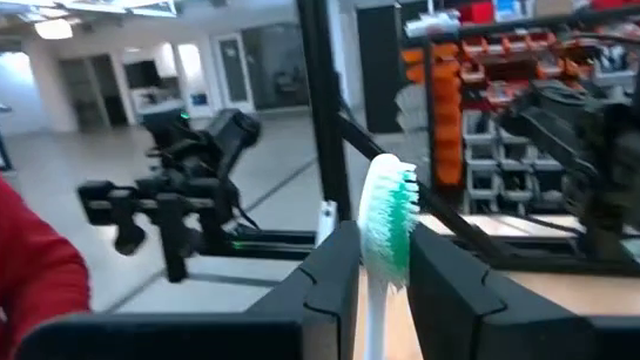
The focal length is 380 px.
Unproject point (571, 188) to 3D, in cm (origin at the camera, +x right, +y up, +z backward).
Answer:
(33.1, -1.1, -48.0)

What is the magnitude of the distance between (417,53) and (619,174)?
7.187 ft

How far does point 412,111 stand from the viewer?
258.7cm

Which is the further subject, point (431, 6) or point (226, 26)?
point (226, 26)

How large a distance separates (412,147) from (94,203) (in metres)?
2.418

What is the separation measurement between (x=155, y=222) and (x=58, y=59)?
5902 millimetres

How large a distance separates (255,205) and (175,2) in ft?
11.554

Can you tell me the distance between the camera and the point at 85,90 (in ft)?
17.292

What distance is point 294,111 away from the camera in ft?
18.263

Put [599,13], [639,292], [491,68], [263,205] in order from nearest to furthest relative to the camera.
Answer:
1. [639,292]
2. [599,13]
3. [491,68]
4. [263,205]

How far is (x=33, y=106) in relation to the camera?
203.45 inches

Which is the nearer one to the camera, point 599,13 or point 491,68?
point 599,13

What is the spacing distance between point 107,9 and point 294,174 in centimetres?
345.7

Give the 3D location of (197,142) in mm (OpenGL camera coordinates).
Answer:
(-176, 55, -561)

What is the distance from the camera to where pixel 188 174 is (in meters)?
0.537

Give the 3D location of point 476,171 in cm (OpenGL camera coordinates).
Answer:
(86.5, 4.5, -205.6)

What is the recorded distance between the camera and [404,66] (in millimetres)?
2585

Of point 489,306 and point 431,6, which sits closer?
point 489,306

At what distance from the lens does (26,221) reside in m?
0.637

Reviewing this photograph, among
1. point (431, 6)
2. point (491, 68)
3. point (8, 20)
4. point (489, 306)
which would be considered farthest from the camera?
point (8, 20)

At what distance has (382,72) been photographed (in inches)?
171.05

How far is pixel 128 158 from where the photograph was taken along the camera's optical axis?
481.0 centimetres

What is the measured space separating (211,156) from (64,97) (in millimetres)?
5778
